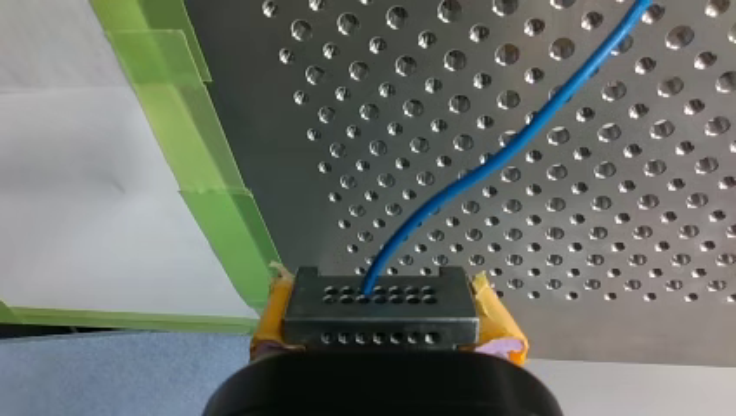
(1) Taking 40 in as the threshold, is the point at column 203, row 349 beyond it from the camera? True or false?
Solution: false
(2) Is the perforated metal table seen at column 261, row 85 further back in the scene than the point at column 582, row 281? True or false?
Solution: false
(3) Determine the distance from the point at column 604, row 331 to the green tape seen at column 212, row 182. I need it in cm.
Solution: 24.8
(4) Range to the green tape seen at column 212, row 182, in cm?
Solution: 29.0
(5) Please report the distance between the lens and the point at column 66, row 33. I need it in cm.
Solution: 24.0
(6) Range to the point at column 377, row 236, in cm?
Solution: 29.5
